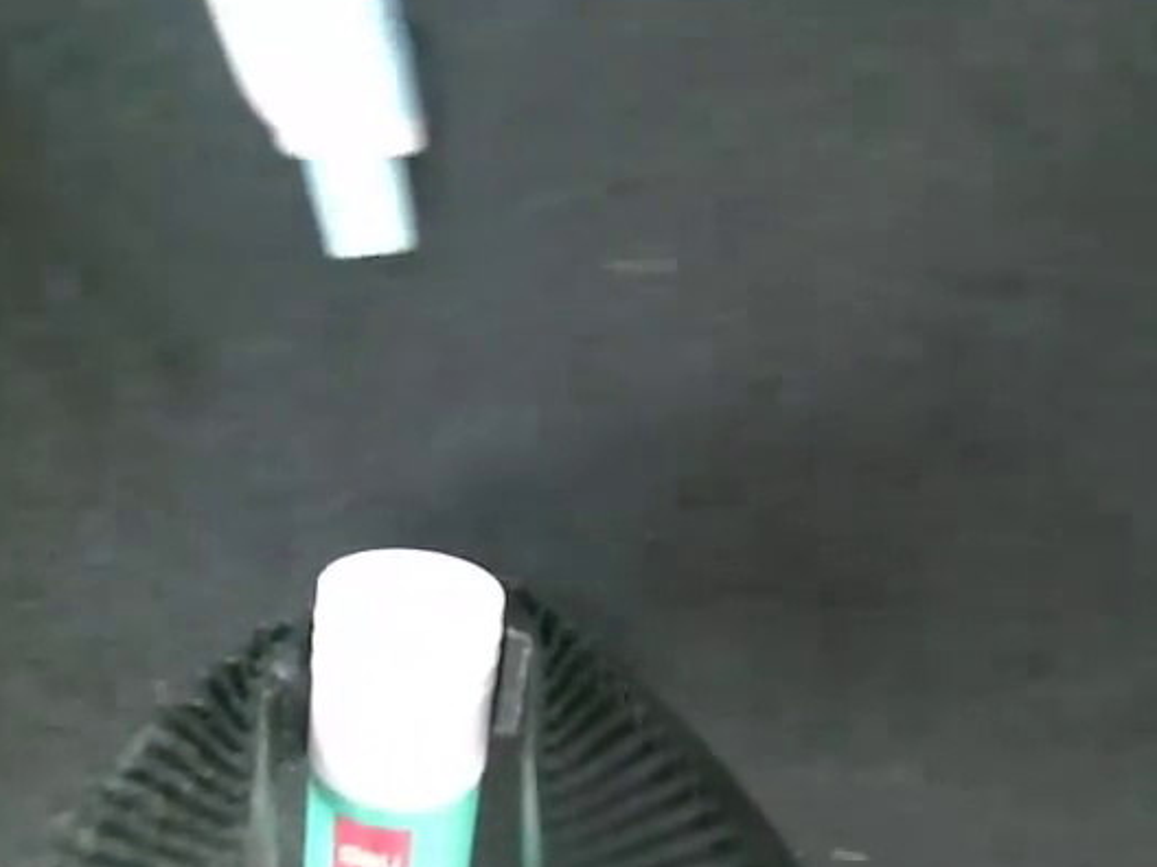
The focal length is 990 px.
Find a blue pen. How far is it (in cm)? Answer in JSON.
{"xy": [338, 117], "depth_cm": 10.5}
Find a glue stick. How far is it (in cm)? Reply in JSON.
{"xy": [397, 863], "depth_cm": 12.0}
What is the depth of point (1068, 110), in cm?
10.7
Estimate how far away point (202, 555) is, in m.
0.14
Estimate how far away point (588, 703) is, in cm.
10.9
